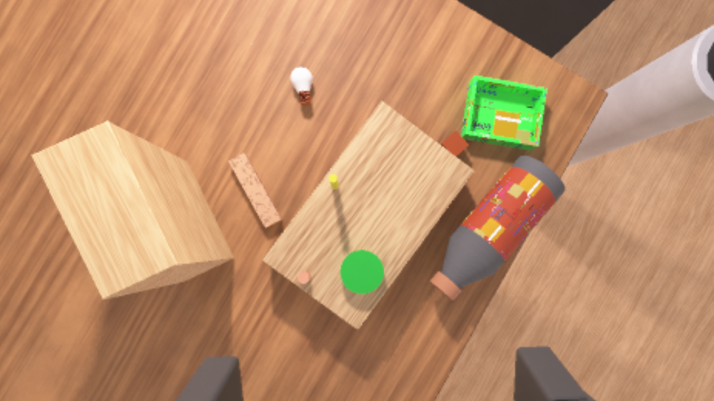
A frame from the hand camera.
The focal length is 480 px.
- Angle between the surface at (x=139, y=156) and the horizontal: 90 deg
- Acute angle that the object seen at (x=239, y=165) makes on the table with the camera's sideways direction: 61 deg
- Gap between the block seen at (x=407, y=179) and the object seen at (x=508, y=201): 2.2cm
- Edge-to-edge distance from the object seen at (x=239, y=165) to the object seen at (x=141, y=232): 3.9cm
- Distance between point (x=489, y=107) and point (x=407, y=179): 13.0cm
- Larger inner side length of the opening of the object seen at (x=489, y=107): 6.9cm
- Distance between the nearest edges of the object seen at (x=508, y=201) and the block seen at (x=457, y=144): 4.6cm
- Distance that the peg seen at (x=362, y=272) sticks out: 1.4cm
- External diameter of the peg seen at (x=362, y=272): 4.0cm
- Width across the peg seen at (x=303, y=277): 1.1cm
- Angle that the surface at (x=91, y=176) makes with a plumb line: 90 deg
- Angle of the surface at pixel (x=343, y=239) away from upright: 90 deg
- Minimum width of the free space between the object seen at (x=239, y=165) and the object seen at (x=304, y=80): 7.5cm
